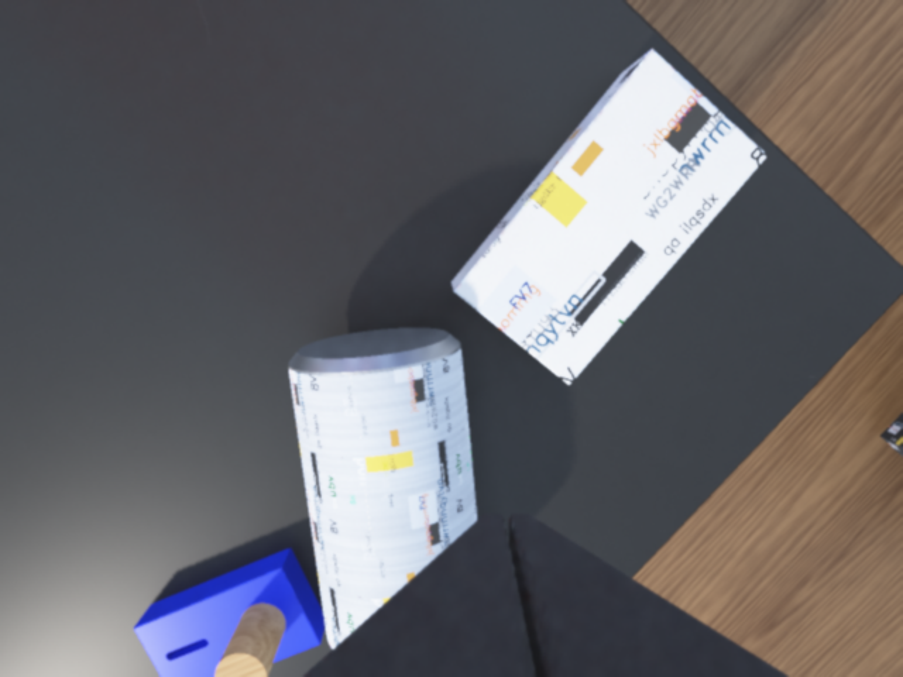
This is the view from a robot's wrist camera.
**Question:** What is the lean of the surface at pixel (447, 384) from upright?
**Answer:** Around 35 degrees

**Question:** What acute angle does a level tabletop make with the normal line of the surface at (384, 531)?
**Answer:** Around 88 degrees

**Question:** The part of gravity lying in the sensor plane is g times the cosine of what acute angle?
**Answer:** Around 80 degrees

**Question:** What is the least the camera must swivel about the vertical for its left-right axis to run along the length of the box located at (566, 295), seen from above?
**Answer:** Around 51 degrees

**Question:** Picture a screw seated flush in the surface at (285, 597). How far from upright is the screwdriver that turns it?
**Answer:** Around 1 degree

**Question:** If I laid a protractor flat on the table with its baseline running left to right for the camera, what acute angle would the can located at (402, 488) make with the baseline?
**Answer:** Around 85 degrees

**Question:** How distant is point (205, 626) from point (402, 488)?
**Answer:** Around 13.1 cm

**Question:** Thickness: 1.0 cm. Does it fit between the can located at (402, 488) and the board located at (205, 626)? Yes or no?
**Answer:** Yes

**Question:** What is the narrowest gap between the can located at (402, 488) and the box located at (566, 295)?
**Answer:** Around 1.4 cm

